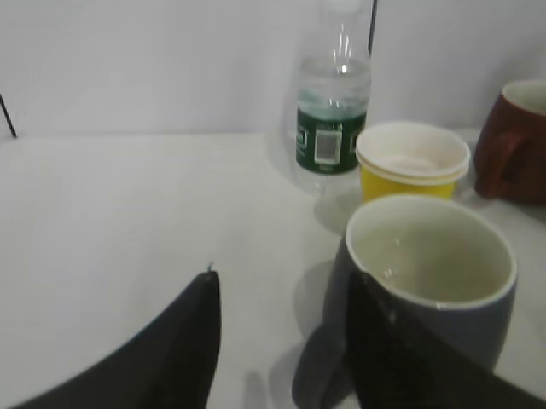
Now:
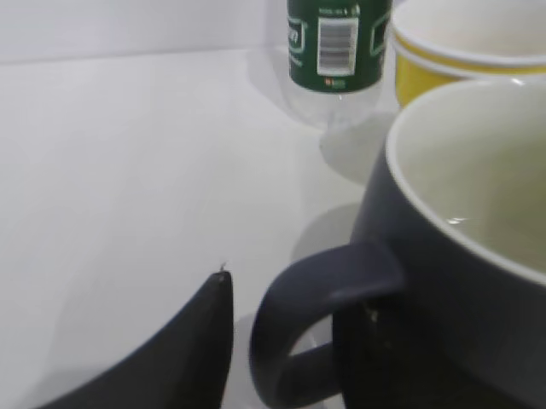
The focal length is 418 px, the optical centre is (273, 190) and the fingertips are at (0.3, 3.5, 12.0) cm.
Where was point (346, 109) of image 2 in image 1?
[333, 184]
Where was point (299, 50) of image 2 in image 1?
[303, 146]
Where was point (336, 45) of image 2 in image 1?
[327, 146]
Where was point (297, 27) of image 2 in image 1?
[302, 132]
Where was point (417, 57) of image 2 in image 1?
[368, 167]
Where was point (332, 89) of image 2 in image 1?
[324, 171]
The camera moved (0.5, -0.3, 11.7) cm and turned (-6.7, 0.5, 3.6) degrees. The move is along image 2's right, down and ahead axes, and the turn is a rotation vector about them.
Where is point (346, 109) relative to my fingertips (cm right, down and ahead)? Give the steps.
Match in image 1: (333, 184)
Lens distortion: small
With the camera's turn undone = (333, 184) rotated by (6.7, -0.5, -3.6) degrees = (328, 131)
Disparity in y = 131 - 109 = 22 px
Pixels from centre = 131 - 190 = -59 px
Depth = (focal length * move down - pixels from centre * move ahead) / disparity = (418 * (-0.3) - (-59) * 11.7) / 22 = (-125.4 - (-690.3)) / 22 = 564.9 / 22 = 25.7 cm
Right of the camera = (x - centre x) * depth / focal length = (346 - 273) * 25.7 / 418 = 4.5 cm
Down from the camera = (y - centre y) * depth / focal length = (109 - 190) * 25.7 / 418 = -5.0 cm
From the fingertips = (right, down, depth) - fingertips = (4.5, -5.0, 25.7) - (0.3, 3.5, 12.0) = (4.2, -8.5, 13.7) cm
Between the fingers? no
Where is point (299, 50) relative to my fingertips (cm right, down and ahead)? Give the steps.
Match in image 1: (303, 146)
Lens distortion: small
With the camera's turn undone = (303, 146) rotated by (6.7, -0.5, -3.6) degrees = (295, 94)
Disparity in y = 94 - 50 = 44 px
Pixels from centre = 94 - 190 = -96 px
Depth = (focal length * move down - pixels from centre * move ahead) / disparity = (418 * (-0.3) - (-96) * 11.7) / 44 = (-125.4 - (-1123.2)) / 44 = 997.8 / 44 = 22.7 cm
Right of the camera = (x - centre x) * depth / focal length = (299 - 273) * 22.7 / 418 = 1.4 cm
Down from the camera = (y - centre y) * depth / focal length = (50 - 190) * 22.7 / 418 = -7.6 cm
From the fingertips = (right, down, depth) - fingertips = (1.4, -7.6, 22.7) - (0.3, 3.5, 12.0) = (1.1, -11.1, 10.7) cm
Between the fingers? no
